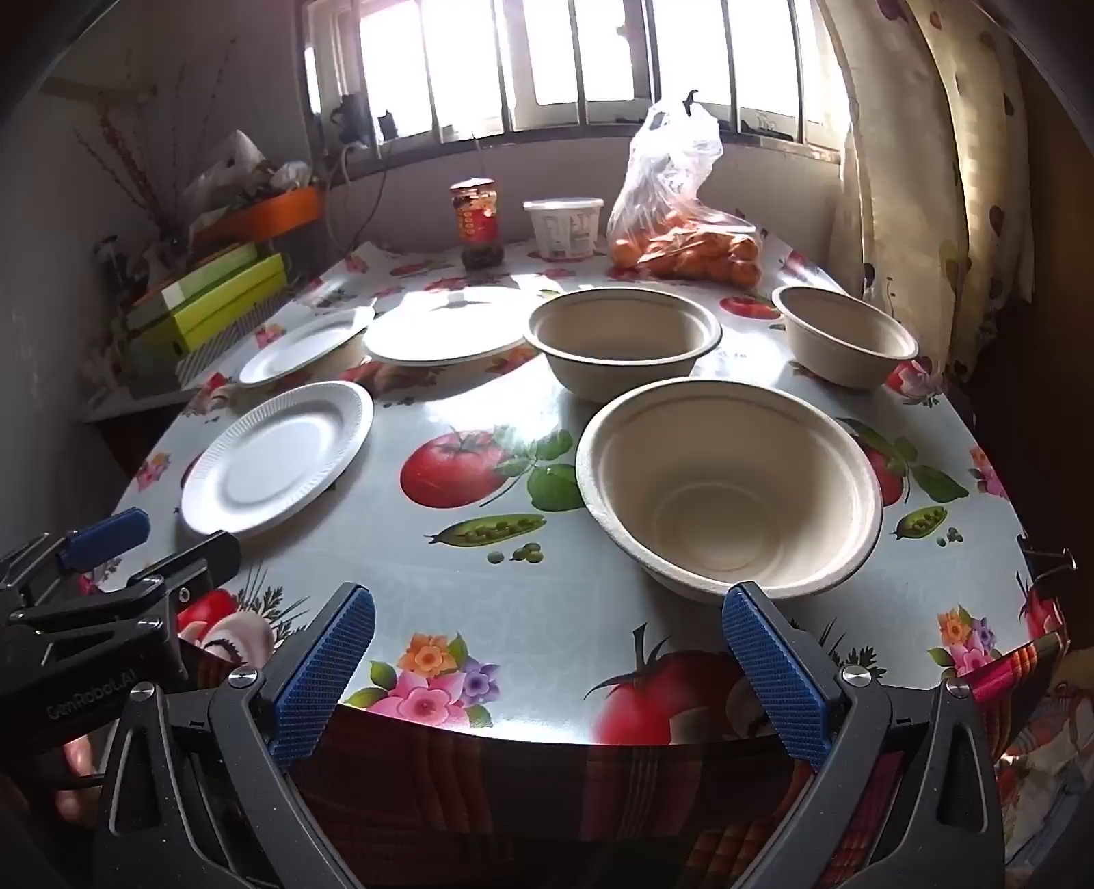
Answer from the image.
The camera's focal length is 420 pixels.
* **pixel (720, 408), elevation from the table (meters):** 0.03
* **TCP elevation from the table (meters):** 0.04
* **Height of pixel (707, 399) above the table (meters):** 0.04
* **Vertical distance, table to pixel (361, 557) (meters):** 0.00
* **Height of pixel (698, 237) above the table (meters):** 0.06
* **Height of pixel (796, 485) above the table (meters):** 0.02
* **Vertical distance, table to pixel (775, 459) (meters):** 0.02
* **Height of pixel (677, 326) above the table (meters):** 0.03
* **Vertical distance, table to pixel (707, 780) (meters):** 0.00
